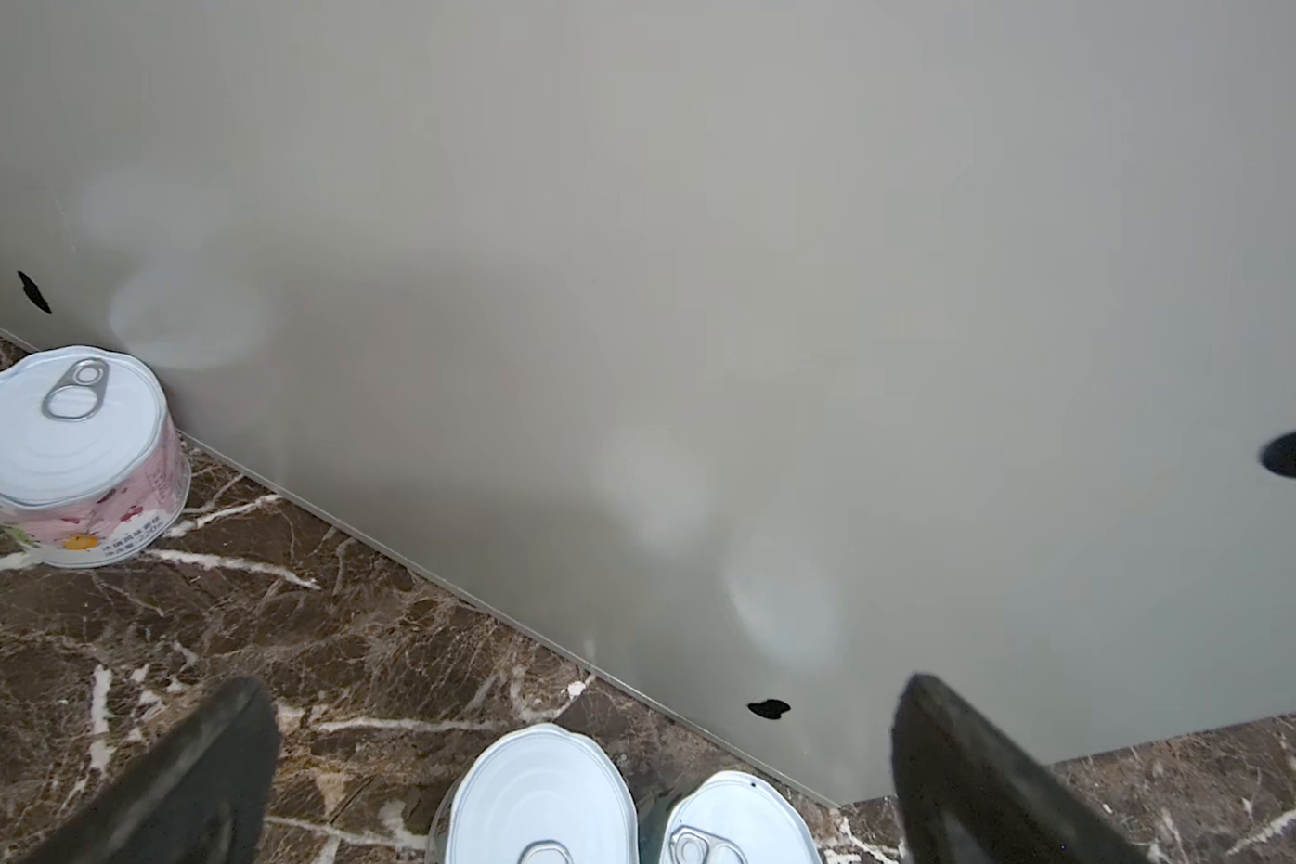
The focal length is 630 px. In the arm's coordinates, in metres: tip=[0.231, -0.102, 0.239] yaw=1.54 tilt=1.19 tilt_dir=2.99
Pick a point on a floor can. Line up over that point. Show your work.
Floor can: at (727, 845)
Going straight down, the gripper lands at: (412, 858)
Error right in the image ≈ 0.117 m
Error up in the image ≈ 0.001 m
Image right, in the arm's axes = (cos(yaw), sin(yaw)) = (cos(1.54), sin(1.54)) = (0.031, 1.000)
Image up, in the arm's axes = (-sin(yaw), cos(yaw)) = (-1.000, 0.031)
Move = error right · image right + error up · image up = 0.117 · (0.031, 1.000) + 0.001 · (-1.000, 0.031) = (0.003, 0.117) m
Target = tip + move = (0.231, -0.102) + (0.003, 0.117) = (0.234, 0.015) m
Distance to move = √(0.003² + 0.117²) = 0.117 m
Lined up before moving (within 0.02 m)? 0.117 ≥ 0.02, so no
